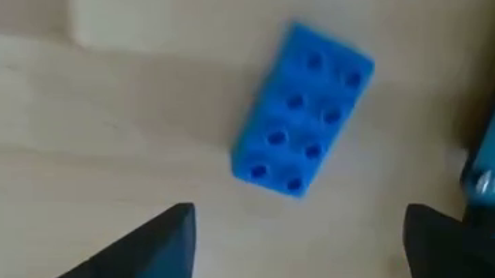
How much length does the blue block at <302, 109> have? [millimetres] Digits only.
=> 68
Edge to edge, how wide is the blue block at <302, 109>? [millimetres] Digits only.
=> 39
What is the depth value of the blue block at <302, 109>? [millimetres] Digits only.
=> 184
